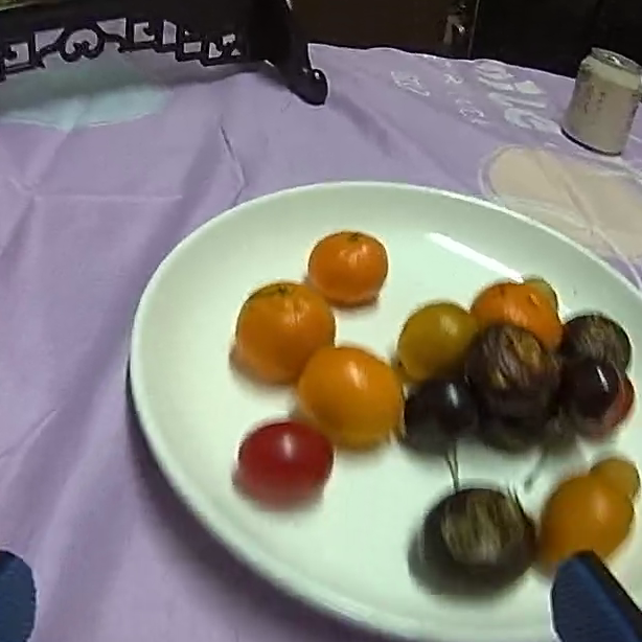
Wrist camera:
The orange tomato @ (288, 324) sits 24.9 cm from the camera.
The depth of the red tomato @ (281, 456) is 21.4 cm.
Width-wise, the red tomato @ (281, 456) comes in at 3.3 cm.
